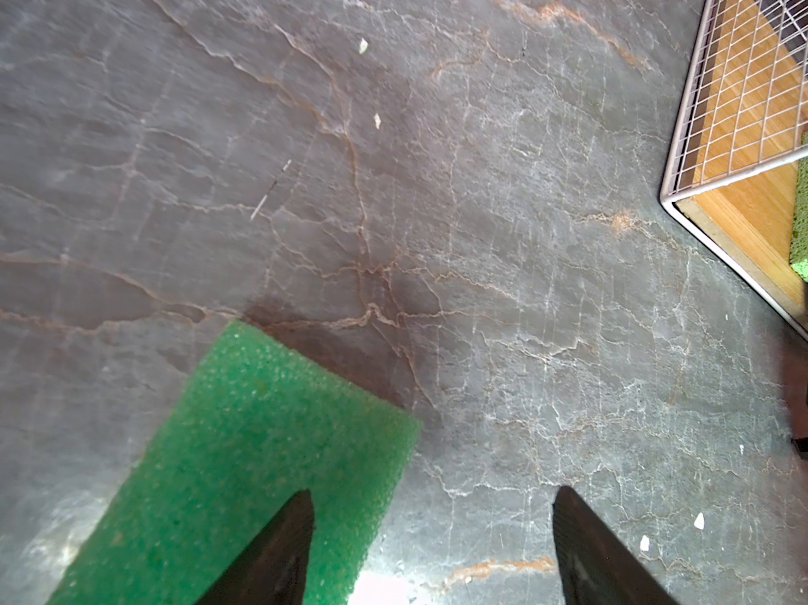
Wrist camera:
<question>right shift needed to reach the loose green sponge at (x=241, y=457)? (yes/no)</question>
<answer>no</answer>
